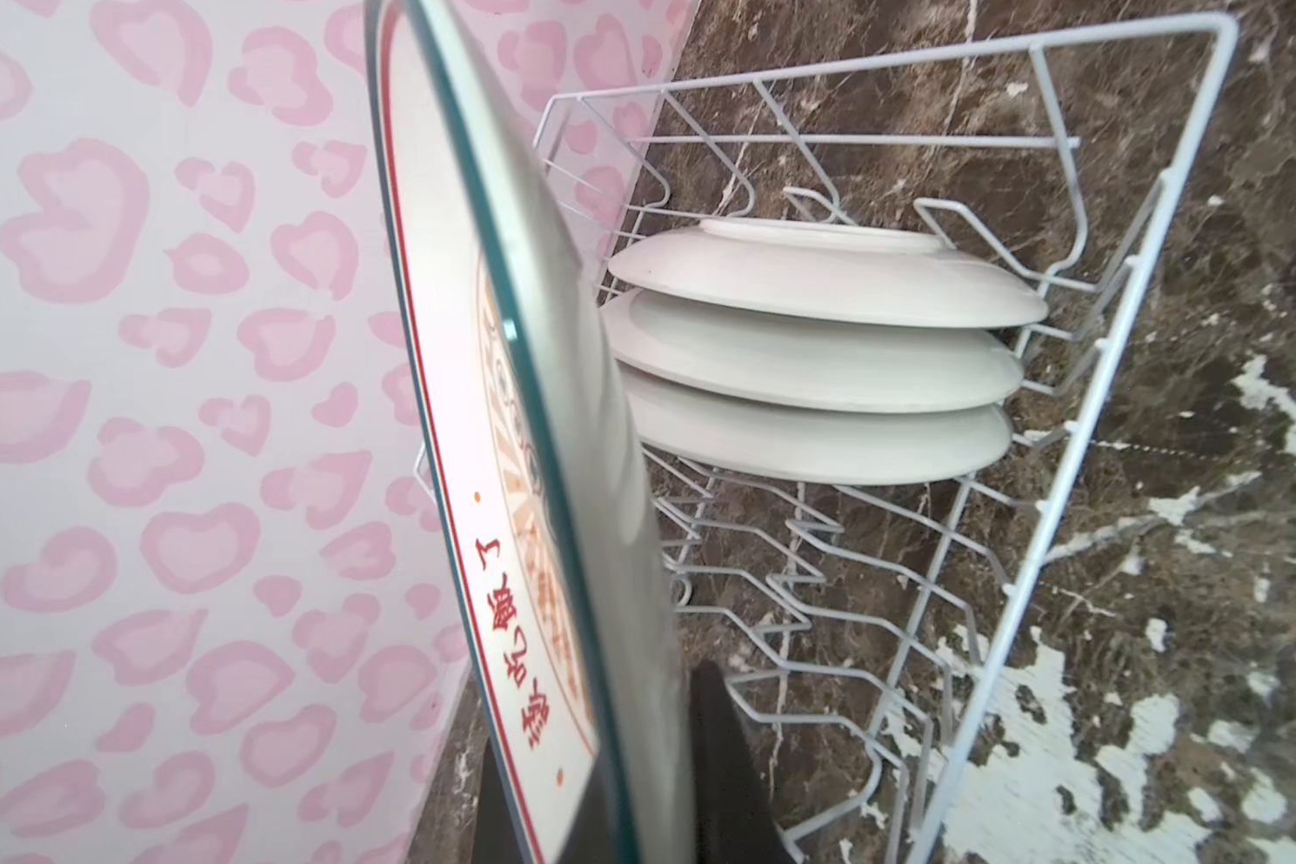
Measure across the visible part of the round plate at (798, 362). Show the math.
True size ~ 2.9 cm
Edges: (804, 406), (815, 320)
Apparent size = sqrt((815 - 804)**2 + (406 - 320)**2) = 87 px
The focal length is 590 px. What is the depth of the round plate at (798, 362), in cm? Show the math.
Depth = focal length * true size / apparent size = 590 * 2.9 / 87 = 19.7 cm
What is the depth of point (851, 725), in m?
0.307
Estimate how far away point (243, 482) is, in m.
0.467
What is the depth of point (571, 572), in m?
0.062
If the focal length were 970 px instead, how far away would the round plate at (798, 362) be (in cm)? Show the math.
Depth = focal length * true size / apparent size = 970 * 2.9 / 87 = 32.3 cm
